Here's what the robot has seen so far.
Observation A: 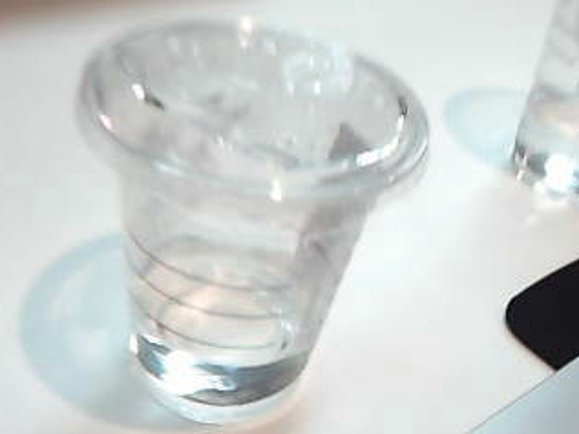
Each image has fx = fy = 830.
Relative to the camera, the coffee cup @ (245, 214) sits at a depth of 0.208 metres.
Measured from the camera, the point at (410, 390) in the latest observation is 0.296 metres away.
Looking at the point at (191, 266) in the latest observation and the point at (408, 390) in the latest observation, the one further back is the point at (408, 390) in the latest observation.
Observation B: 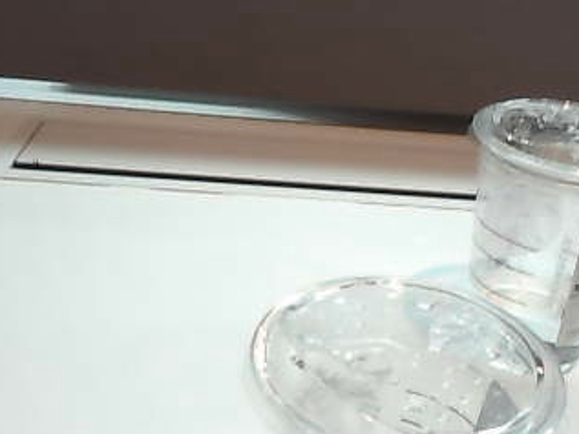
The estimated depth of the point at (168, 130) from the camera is 0.697 metres.
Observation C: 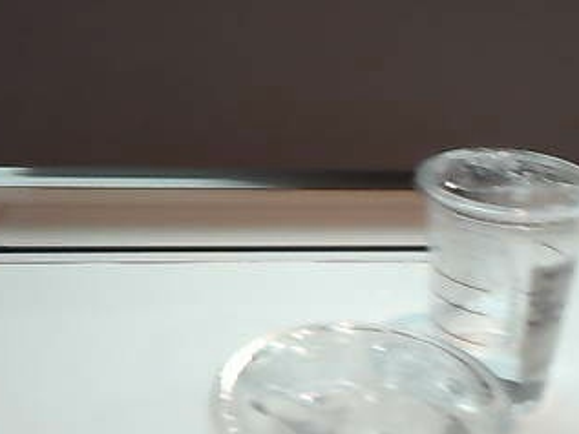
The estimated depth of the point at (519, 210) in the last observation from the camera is 0.382 metres.
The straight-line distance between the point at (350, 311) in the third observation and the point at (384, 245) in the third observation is 0.116 metres.
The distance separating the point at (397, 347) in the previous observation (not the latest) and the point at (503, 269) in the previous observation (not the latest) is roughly 0.171 metres.
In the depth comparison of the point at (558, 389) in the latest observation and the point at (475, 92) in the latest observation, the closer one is the point at (558, 389) in the latest observation.
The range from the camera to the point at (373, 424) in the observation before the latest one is 0.224 metres.
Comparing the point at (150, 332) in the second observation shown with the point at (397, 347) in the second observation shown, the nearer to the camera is the point at (397, 347) in the second observation shown.
